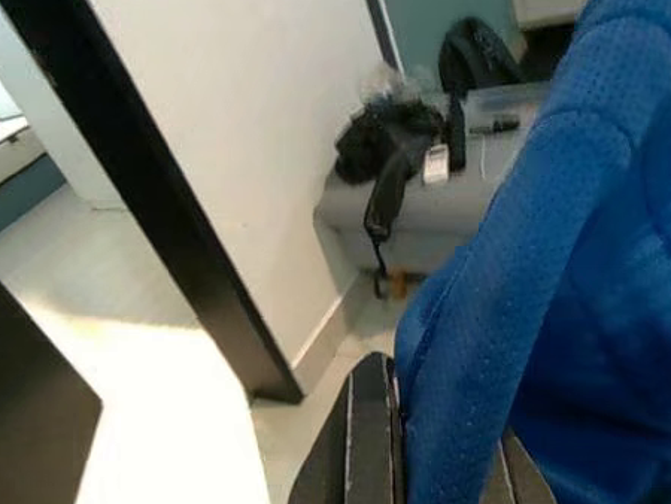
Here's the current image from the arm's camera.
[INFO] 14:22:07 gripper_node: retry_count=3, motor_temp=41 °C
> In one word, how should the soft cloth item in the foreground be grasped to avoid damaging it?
Gently
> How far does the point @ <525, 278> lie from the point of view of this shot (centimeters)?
6.6 centimeters
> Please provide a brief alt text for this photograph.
A blue piece of fabric is seen close to the camera in a room with a doorway and assorted items on a grey surface.
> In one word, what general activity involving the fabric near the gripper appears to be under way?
Handling
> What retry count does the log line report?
The log line reports a retry count of 3.
